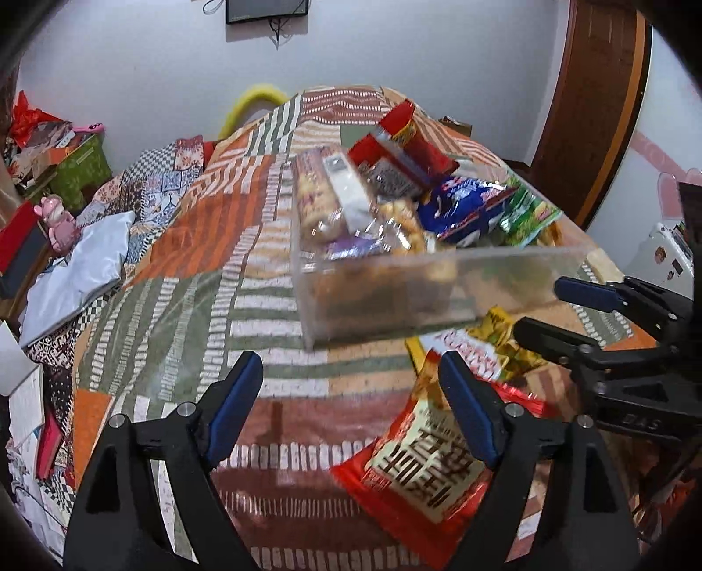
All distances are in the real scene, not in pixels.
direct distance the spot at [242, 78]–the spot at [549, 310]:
153 cm
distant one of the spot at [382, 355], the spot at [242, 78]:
the spot at [242, 78]
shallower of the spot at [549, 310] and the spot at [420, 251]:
the spot at [420, 251]
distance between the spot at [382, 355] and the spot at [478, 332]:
7 cm
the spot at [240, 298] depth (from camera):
21 cm
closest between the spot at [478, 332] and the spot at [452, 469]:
the spot at [452, 469]
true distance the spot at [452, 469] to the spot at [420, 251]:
12 cm
